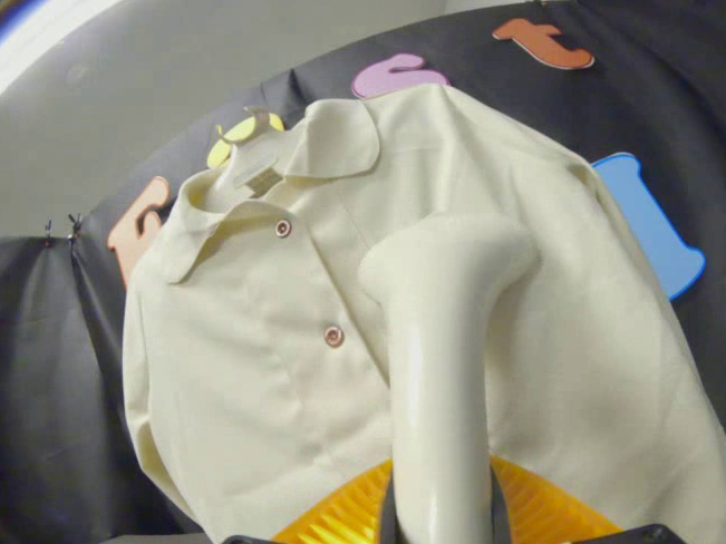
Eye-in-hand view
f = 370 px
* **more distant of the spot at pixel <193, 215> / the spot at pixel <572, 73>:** the spot at pixel <572, 73>
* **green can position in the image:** green can not found
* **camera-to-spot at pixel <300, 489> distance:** 19.9 cm
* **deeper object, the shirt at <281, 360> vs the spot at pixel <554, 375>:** the shirt at <281, 360>
